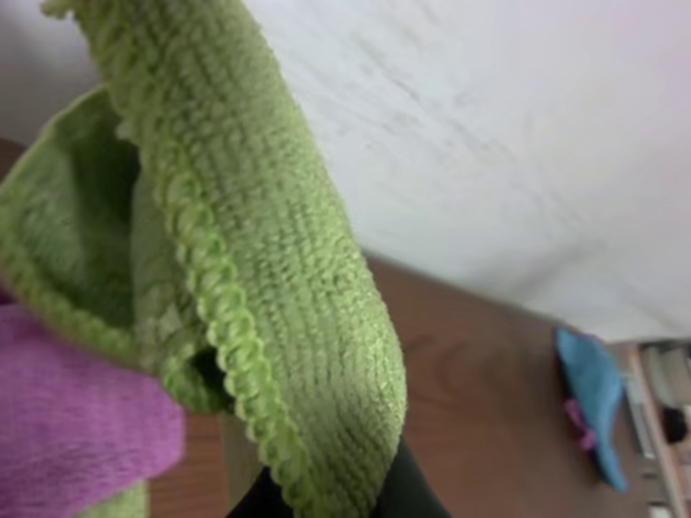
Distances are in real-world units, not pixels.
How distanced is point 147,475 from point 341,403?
0.185m

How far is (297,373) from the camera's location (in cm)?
6.6

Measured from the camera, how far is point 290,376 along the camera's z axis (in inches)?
2.57

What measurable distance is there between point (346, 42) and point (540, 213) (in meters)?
0.328

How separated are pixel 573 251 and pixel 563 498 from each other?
0.346 meters

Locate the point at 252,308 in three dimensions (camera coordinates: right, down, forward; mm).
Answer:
(-13, 7, 64)

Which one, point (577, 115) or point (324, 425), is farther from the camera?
point (577, 115)

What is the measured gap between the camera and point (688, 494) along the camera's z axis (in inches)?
47.71

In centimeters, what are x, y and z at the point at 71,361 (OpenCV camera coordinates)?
(-10.8, 4.0, 18.1)

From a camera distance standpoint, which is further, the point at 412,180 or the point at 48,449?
the point at 412,180

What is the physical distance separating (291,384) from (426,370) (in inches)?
17.43

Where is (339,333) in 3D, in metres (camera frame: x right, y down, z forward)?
(-0.001, 0.011, 0.071)

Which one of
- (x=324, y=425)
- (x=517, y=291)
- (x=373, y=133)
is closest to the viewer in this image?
(x=324, y=425)

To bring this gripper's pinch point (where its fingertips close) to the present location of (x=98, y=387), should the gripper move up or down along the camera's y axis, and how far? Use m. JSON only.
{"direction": "down", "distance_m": 0.019}

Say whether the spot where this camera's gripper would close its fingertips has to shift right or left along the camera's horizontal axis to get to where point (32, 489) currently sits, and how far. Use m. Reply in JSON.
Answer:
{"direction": "left", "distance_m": 0.115}

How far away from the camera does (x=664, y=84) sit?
1.119 feet

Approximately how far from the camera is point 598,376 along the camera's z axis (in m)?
0.790

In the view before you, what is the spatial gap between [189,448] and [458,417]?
12.71 inches

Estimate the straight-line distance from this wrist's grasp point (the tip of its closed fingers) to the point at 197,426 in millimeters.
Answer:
213

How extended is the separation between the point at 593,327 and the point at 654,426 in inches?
17.02

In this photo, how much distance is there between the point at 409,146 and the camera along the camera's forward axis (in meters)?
0.366

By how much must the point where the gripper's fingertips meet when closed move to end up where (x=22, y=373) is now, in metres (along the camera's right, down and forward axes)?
(-0.116, 0.008, 0.072)

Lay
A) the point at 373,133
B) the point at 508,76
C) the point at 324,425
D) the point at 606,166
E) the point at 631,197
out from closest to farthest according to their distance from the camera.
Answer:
the point at 324,425, the point at 508,76, the point at 373,133, the point at 606,166, the point at 631,197

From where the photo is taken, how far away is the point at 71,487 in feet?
0.598

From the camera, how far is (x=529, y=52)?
29.5cm

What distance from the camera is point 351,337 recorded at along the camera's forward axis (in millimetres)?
72
